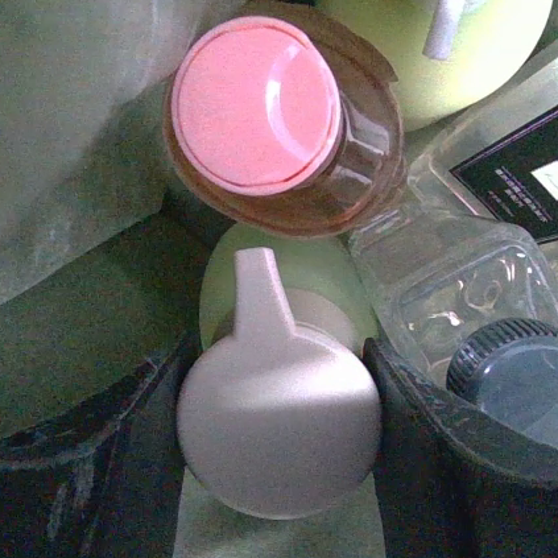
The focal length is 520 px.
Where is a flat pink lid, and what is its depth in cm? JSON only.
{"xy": [256, 112], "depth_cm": 9.2}
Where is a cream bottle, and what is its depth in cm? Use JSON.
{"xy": [279, 442], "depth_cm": 11.1}
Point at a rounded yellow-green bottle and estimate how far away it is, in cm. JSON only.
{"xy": [395, 13], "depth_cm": 14.4}
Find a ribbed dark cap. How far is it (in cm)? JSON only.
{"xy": [533, 383], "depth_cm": 11.7}
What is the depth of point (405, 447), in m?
0.10
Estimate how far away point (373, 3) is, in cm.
14.6
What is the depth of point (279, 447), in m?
0.11
